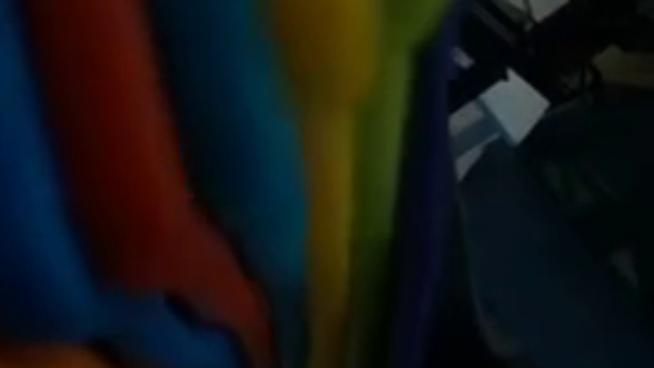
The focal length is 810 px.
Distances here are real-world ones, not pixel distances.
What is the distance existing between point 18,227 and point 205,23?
20 millimetres

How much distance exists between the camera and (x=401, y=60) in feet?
0.218

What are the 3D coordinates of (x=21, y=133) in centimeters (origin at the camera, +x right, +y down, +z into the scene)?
(-2.1, -0.3, 5.2)

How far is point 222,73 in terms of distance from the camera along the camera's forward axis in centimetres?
6.0

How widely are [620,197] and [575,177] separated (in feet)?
0.261

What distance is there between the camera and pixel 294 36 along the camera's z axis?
6.2 cm

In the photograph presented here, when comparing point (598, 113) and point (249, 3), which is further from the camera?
point (598, 113)

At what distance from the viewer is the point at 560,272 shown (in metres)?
1.433

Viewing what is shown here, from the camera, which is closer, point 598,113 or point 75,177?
point 75,177

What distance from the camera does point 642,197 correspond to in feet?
4.737

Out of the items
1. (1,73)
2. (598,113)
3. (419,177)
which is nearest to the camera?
(1,73)

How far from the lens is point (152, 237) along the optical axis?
0.060 metres

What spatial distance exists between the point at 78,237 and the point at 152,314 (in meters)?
0.011

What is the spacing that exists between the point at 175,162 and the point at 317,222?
0.052 feet

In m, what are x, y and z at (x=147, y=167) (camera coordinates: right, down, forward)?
(-0.013, -0.001, 0.058)

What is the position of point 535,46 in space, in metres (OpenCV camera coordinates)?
(0.210, -0.142, 0.864)

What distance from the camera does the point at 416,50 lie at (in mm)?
67

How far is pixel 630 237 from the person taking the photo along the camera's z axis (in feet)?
4.854

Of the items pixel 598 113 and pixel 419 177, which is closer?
pixel 419 177

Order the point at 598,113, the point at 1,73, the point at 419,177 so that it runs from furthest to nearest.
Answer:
1. the point at 598,113
2. the point at 419,177
3. the point at 1,73

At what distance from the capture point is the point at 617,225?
1.486 metres

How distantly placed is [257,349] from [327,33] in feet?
0.101
